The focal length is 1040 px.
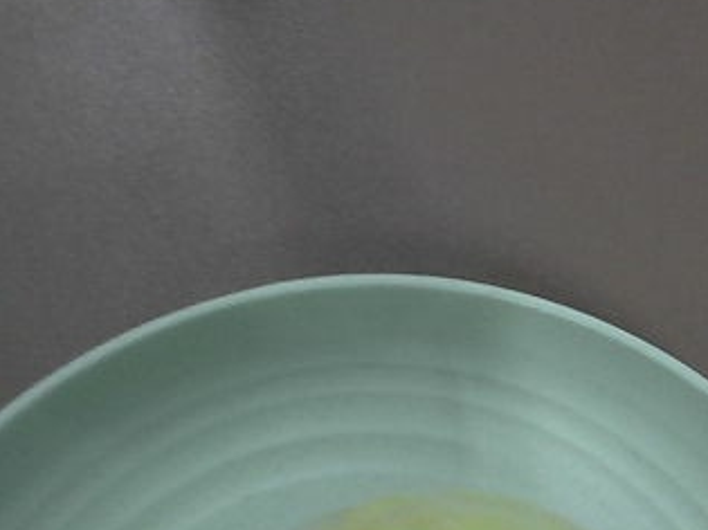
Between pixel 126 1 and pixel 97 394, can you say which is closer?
pixel 97 394

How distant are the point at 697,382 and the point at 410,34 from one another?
0.109 m

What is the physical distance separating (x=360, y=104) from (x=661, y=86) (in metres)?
0.077

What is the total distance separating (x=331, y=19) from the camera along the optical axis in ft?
0.846

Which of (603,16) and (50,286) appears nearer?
(50,286)

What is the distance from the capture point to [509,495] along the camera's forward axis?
0.232m

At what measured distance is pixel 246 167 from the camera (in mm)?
249

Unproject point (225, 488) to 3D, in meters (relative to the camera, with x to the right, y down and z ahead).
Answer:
(-0.028, 0.048, 0.227)

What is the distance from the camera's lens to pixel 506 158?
9.98 inches

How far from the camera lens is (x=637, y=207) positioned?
0.831 ft

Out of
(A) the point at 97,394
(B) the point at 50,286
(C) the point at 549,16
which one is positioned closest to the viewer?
(A) the point at 97,394

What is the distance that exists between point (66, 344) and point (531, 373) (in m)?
0.105

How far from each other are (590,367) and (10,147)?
0.144 m

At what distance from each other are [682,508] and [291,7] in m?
0.149

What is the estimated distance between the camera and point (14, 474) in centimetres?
21.0

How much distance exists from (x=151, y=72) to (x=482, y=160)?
0.275 feet

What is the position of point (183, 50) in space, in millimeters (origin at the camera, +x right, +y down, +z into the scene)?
(-42, -53, 254)

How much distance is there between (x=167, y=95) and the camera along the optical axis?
251 mm

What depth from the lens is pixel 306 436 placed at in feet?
0.754

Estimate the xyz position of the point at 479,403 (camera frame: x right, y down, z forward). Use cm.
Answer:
(2.8, 3.1, 23.1)

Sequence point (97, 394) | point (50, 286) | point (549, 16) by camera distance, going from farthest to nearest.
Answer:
point (549, 16), point (50, 286), point (97, 394)

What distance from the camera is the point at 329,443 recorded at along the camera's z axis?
0.755ft
